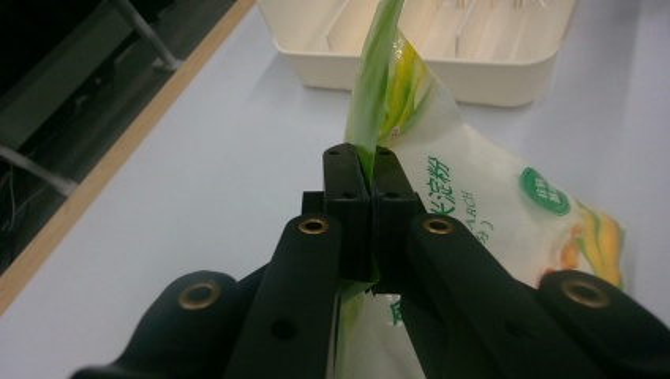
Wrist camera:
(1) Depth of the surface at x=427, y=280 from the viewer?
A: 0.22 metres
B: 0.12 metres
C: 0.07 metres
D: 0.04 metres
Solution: C
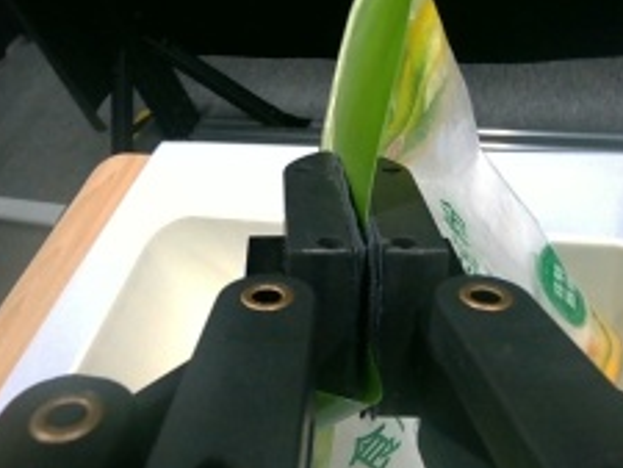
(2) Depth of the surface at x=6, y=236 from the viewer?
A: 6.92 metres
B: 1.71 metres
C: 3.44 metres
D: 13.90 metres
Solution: B
